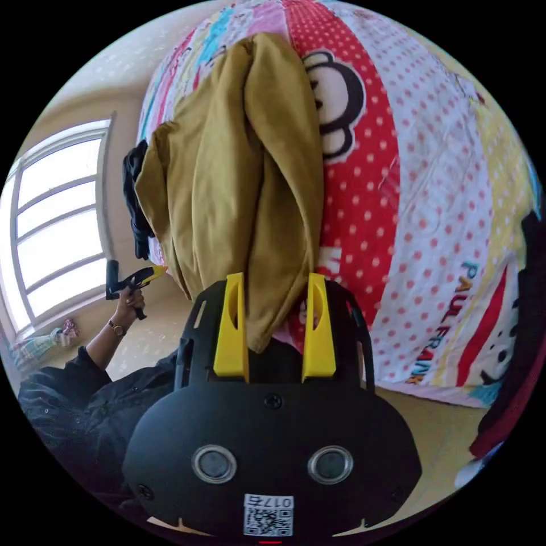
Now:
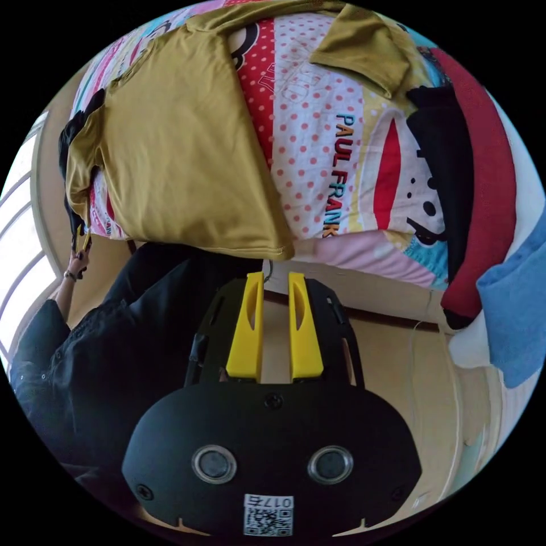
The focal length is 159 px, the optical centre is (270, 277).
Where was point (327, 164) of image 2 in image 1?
[435, 320]
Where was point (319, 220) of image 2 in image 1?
[407, 369]
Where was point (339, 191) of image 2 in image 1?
[436, 343]
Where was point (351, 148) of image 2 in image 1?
[463, 303]
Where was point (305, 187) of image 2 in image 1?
[406, 340]
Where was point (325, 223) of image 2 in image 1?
[412, 373]
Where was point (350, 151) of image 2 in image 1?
[460, 307]
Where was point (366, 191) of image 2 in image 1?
[459, 346]
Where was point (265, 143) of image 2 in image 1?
[376, 281]
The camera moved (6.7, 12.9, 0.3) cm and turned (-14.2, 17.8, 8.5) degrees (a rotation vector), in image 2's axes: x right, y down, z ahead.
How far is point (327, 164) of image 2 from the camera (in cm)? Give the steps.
In image 1: (435, 320)
Lens distortion: too large to triangulate
Estimated depth ≈ 16.2 cm
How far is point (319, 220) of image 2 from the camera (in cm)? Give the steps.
In image 1: (407, 369)
Lens distortion: too large to triangulate
Estimated depth ≈ 20.4 cm
